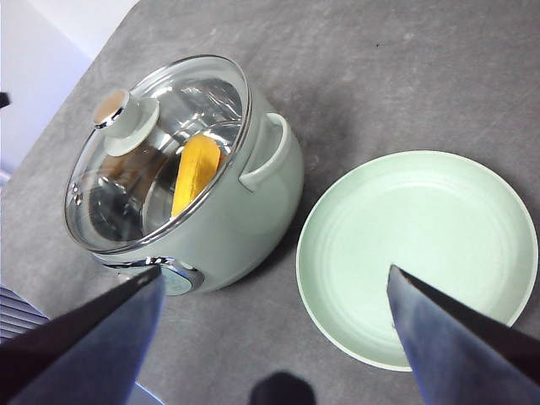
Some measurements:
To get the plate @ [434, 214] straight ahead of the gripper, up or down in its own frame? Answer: Move the gripper down.
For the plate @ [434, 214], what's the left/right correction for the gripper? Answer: It's 14.6 cm to the right.
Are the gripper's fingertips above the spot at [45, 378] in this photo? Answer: Yes.
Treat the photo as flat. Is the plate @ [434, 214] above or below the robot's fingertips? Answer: In the photo, the plate @ [434, 214] is above the robot's fingertips.
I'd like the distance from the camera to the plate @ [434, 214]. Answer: Its depth is about 35.3 cm.
